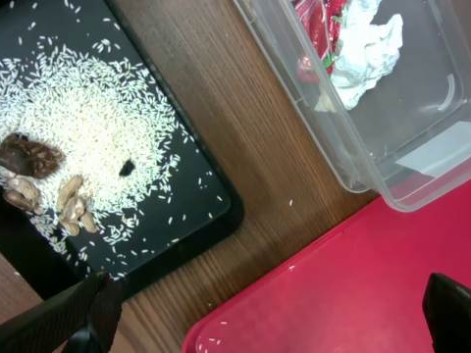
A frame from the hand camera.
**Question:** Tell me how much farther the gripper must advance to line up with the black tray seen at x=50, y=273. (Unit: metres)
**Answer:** It's 0.154 meters.

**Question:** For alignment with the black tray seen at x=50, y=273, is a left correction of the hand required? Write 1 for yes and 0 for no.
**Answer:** 1

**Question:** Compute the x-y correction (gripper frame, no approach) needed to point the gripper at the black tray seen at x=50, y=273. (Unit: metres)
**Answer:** Go 0.207 meters left and 0.137 meters down.

